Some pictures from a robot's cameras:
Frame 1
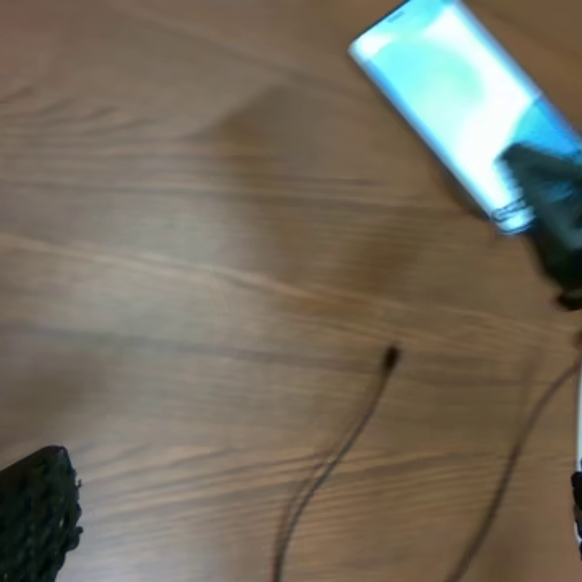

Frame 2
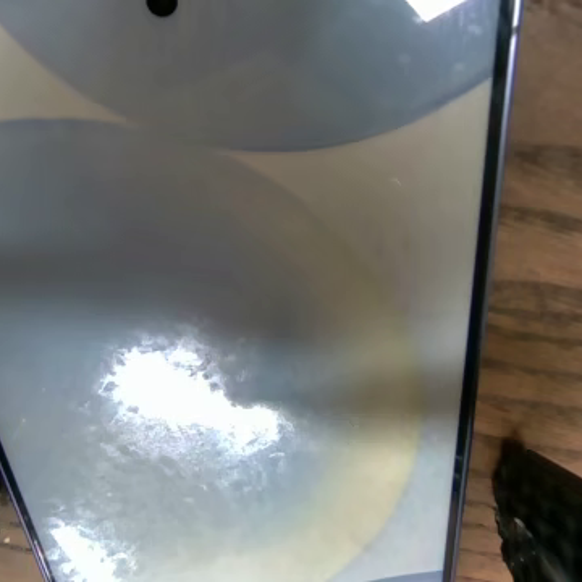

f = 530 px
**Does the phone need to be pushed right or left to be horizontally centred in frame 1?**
Left.

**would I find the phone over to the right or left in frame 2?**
Left.

